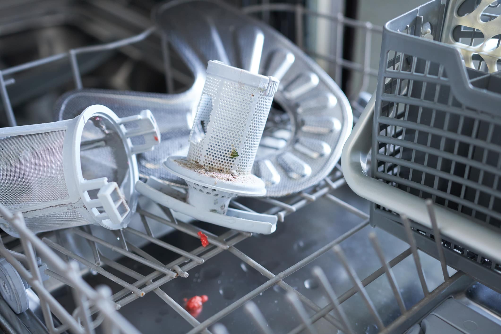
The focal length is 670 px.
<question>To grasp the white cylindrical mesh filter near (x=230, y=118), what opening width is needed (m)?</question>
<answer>0.050 metres</answer>
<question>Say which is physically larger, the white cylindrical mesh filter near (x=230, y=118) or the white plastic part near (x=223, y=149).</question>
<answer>the white plastic part</answer>
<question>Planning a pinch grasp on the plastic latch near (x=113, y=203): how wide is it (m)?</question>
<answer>0.022 metres</answer>
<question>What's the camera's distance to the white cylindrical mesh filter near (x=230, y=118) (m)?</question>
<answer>0.484 metres</answer>
